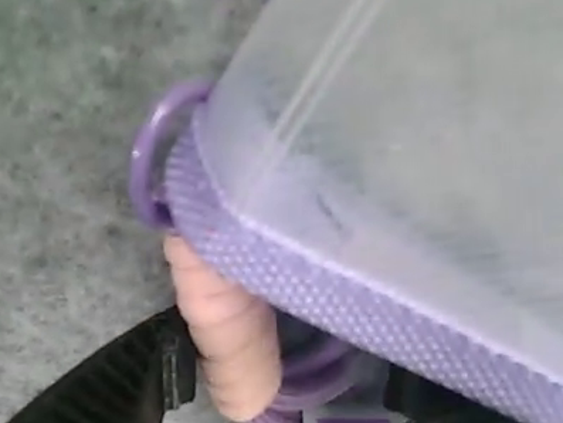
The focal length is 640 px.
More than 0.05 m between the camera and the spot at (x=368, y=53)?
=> yes
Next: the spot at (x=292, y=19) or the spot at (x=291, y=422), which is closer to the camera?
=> spot at (x=292, y=19)
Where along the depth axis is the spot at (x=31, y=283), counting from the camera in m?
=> 0.127
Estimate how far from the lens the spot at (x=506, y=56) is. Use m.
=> 0.118
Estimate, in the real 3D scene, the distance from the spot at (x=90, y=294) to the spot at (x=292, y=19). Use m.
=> 0.067
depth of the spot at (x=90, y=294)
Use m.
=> 0.130
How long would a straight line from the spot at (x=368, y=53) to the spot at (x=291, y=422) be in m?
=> 0.081
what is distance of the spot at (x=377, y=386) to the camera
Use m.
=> 0.140
